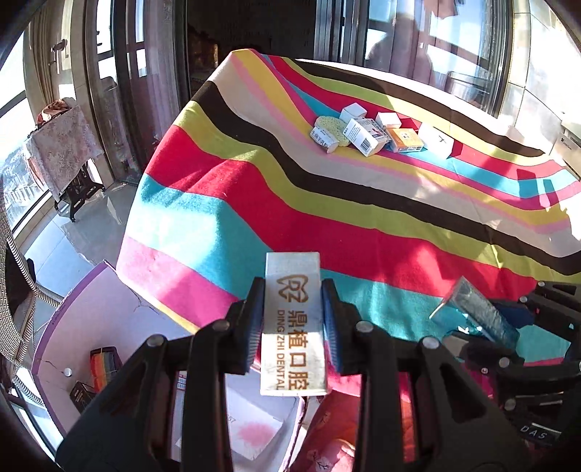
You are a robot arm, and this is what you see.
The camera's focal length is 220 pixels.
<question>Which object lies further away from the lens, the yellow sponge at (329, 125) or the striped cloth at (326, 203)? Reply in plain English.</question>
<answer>That's the yellow sponge.</answer>
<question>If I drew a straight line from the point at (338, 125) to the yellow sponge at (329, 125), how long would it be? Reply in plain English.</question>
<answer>The distance is about 2.6 centimeters.</answer>
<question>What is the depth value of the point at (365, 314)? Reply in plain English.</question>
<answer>Roughly 16.0 centimeters.</answer>
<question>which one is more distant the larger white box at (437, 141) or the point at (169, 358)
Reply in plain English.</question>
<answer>The larger white box at (437, 141).</answer>
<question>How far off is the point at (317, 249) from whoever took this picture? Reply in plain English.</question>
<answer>Close to 20.6 centimeters.</answer>
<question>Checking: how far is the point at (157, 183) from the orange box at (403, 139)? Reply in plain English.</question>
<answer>approx 42.8 centimeters</answer>
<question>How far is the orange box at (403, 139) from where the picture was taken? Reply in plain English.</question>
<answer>38.2 centimeters from the camera.</answer>
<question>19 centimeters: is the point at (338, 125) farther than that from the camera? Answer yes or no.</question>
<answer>yes</answer>
